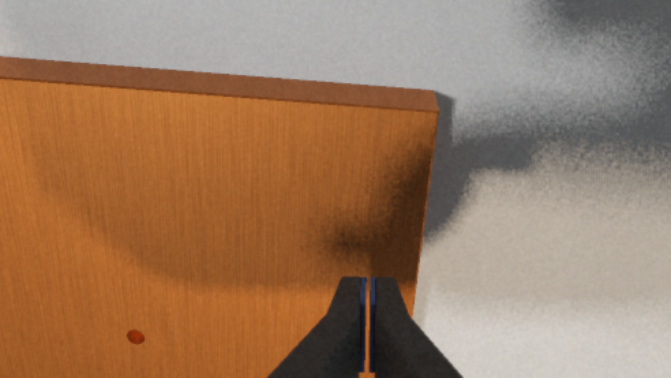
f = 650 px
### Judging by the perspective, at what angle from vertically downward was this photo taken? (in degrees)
23

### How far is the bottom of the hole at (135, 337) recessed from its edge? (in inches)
0.2

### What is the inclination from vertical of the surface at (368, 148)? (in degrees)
90

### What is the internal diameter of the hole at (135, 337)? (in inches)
0.2

